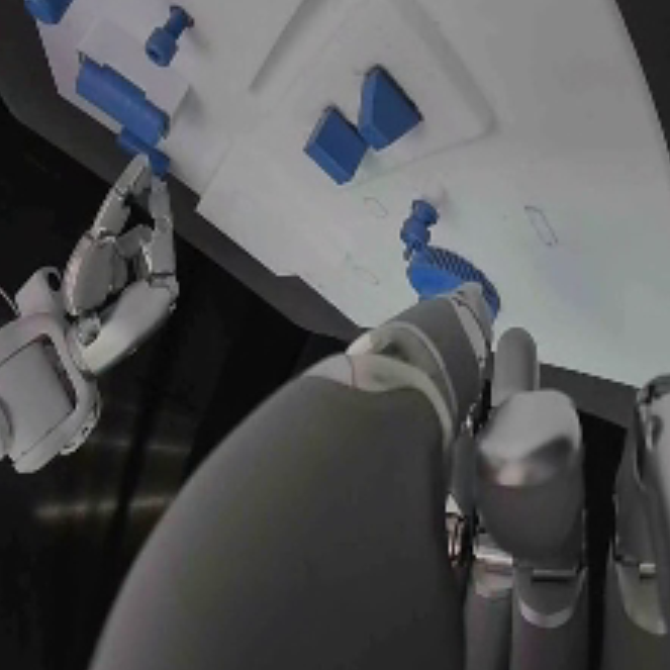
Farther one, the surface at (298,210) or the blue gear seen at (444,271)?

The surface at (298,210)

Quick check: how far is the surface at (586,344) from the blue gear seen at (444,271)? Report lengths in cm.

Approx. 9.0 cm

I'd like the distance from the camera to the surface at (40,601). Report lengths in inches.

Approx. 33.6 in

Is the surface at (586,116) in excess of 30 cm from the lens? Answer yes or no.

No

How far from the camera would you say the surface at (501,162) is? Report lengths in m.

Approx. 0.151 m

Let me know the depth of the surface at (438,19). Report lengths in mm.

Approx. 117 mm

